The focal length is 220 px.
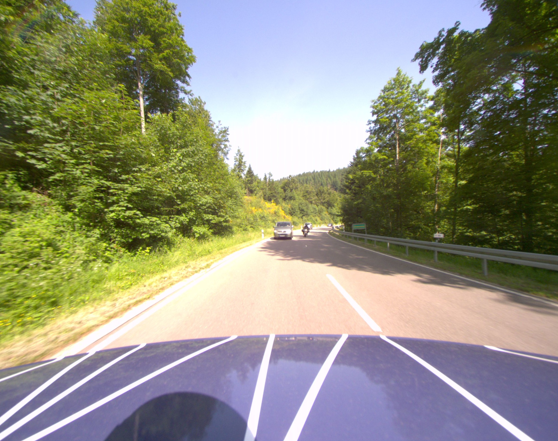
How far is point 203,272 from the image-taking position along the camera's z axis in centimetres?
751

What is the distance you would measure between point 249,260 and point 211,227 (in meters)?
9.33

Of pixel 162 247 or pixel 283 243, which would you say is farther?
pixel 283 243

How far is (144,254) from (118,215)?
2.12 m

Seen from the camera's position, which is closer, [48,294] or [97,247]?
[48,294]

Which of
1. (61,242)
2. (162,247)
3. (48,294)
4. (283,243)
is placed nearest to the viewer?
(48,294)

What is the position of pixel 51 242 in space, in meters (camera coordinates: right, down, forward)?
(-6.21, 0.59, 5.66)

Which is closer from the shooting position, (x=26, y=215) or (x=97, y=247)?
(x=97, y=247)

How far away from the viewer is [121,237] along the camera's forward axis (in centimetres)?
833

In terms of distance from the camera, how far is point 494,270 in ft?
27.0

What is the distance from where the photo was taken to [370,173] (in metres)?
24.7

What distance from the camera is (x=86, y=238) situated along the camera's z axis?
6699 millimetres

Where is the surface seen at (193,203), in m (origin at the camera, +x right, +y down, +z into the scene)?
(-5.19, -1.01, 12.98)

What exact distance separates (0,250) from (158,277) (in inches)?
161

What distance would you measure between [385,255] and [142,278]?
1105 cm

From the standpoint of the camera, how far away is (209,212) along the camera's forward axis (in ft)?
57.9

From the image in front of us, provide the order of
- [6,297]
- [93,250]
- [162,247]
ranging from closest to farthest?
[6,297] → [93,250] → [162,247]

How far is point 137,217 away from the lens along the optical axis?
7732mm

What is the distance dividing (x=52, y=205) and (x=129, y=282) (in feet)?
17.0

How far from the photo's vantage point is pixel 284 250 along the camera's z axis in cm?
1371

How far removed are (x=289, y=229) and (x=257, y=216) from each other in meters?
19.1

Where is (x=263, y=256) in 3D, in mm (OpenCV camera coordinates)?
(-826, 1905, 11283)

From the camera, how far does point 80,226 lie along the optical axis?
314 inches
